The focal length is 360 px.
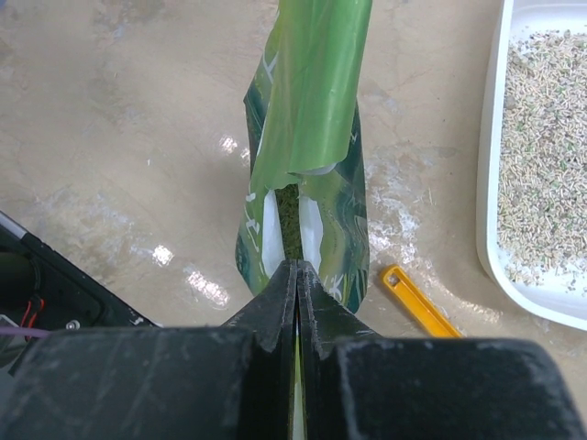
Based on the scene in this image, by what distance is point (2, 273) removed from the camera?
0.34 meters

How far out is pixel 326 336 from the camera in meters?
0.07

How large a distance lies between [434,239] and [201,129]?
28.6cm

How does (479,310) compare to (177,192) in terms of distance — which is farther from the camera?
(177,192)

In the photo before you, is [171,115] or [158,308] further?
[171,115]

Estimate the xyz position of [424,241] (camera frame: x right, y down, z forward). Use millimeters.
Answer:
(130, 17, 381)

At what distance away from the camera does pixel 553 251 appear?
1.192 feet

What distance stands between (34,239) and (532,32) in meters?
0.61

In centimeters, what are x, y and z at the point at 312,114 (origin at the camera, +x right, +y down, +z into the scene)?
(0.3, -3.1, 10.0)

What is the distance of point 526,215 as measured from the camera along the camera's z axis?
368mm

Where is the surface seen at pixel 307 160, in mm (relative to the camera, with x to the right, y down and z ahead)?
(2, -18, 100)

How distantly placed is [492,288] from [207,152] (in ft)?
1.12

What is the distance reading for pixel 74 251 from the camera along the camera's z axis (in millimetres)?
404

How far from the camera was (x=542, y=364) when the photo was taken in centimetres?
3.2

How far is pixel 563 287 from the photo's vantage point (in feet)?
1.18

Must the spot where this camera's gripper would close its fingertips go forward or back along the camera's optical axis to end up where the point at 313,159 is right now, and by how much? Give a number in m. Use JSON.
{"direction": "back", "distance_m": 0.051}

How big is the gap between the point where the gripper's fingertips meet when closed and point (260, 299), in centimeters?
4.9

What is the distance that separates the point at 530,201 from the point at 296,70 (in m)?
0.34

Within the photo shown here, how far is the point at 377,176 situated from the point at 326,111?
30.7 centimetres

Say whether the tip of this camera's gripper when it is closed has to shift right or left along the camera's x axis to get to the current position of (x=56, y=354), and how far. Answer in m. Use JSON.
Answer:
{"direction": "left", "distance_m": 0.021}

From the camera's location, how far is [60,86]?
17.06 inches

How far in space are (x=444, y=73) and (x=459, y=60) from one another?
2.5 centimetres

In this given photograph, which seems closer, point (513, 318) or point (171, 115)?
point (513, 318)

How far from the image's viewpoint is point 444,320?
1.140 ft

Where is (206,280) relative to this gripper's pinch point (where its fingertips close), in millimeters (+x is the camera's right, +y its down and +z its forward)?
(-100, 42, 241)
